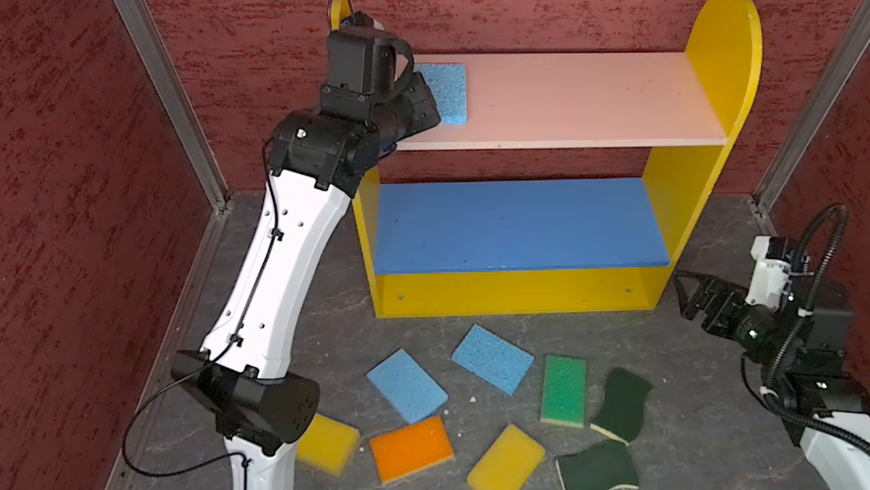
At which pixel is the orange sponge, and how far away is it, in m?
(412, 449), 0.877 m
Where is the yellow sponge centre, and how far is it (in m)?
(509, 466), 0.864 m
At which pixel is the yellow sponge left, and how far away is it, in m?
(328, 445), 0.877 m
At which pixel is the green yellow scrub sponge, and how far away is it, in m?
(564, 389), 0.939 m
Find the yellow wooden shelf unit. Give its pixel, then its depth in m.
(533, 176), 1.236 m
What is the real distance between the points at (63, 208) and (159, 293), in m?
0.289
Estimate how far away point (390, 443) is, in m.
0.882
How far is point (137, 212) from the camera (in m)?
0.984
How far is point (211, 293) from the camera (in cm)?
109.2
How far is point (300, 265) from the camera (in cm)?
50.8
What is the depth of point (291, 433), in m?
0.547
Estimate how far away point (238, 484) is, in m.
0.593
